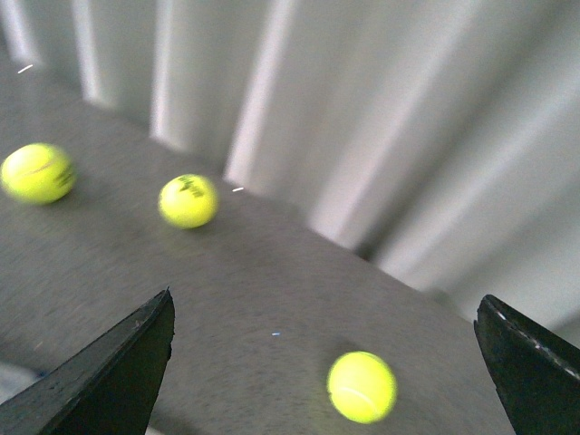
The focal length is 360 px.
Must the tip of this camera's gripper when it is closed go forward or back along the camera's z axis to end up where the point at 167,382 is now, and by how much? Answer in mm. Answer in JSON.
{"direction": "forward", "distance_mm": 256}

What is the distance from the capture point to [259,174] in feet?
1.801

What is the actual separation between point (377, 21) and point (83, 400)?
0.442 m

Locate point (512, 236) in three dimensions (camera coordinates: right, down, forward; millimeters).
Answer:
(293, 19, 473)

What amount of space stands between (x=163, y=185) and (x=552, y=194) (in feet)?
1.691

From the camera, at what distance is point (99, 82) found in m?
0.569

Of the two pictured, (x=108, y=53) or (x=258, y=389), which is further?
(x=108, y=53)

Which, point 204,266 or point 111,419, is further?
point 204,266

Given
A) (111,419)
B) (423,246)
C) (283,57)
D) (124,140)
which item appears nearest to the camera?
(111,419)

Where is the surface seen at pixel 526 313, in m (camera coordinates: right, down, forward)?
(0.333, 0.129, 0.505)

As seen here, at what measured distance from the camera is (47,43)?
61.9 centimetres

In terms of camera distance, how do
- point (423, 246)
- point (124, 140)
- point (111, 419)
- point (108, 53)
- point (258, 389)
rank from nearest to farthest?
point (111, 419), point (258, 389), point (423, 246), point (108, 53), point (124, 140)

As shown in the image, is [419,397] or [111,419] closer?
[111,419]

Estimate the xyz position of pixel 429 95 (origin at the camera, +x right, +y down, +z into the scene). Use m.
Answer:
(0.147, -0.134, 0.380)

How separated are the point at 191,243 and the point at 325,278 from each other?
0.194 m

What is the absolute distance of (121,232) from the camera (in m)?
0.465

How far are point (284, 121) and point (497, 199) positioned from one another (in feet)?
0.924

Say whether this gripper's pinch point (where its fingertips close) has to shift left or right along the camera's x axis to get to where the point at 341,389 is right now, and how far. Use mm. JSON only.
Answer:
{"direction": "right", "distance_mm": 43}

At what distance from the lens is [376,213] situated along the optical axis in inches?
20.46

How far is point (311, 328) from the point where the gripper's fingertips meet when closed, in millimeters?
369

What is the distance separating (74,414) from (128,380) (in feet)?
0.050

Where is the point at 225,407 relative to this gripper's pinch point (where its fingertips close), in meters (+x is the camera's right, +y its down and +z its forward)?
(-0.073, 0.162, 0.257)

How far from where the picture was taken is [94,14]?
0.497m

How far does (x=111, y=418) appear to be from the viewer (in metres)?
0.072

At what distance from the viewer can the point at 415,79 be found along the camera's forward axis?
14.81 inches

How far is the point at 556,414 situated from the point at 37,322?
42.6 cm

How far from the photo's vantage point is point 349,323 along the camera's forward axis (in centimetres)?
47.7
